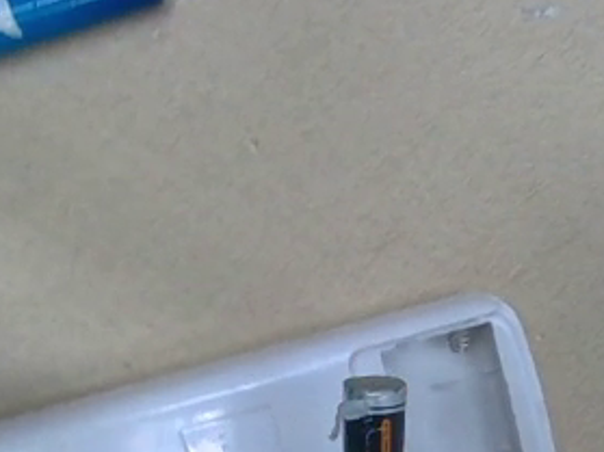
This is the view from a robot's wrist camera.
**Question:** Need depth of the spot at (321, 416) from the camera. I need it in centimeters.
**Answer:** 17.7 centimeters.

**Question:** Estimate the distance that separates the blue battery seen at (42, 7) and the dark battery seen at (379, 446). I need it in centimeters.
**Answer:** 9.9 centimeters.

**Question:** Which is more close to camera, the blue battery seen at (42, 7) or the dark battery seen at (379, 446)?
**Answer:** The dark battery.

**Question:** Find the distance between the spot at (499, 178) and the camera. I need it in centimeters.
**Answer:** 18.8 centimeters.

**Question:** I'd like the distance from the camera to the spot at (520, 427). I need it in centimeters.
**Answer:** 17.9 centimeters.

**Question:** depth of the spot at (369, 176)
I need it in centimeters.
**Answer:** 18.8 centimeters.

**Question:** Work out how far the spot at (115, 394) is from the camera's viewpoint. I need it in centimeters.
**Answer:** 18.8 centimeters.

